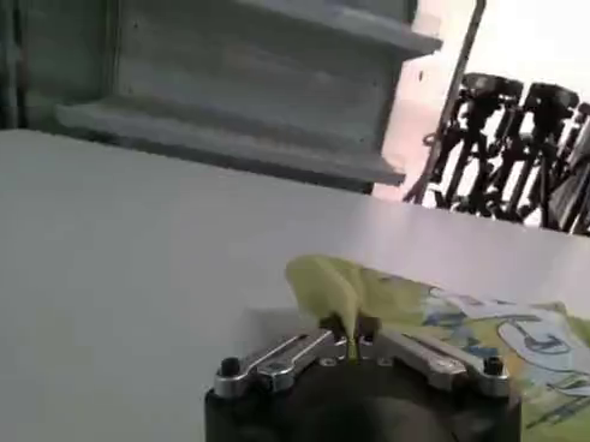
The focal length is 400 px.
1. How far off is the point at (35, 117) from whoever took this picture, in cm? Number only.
93.7
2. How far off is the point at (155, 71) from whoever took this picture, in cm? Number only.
130.4
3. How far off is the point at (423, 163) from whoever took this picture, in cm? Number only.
146.1
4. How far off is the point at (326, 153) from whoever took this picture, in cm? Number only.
115.4
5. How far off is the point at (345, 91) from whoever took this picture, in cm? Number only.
136.4
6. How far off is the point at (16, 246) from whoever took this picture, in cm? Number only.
29.8
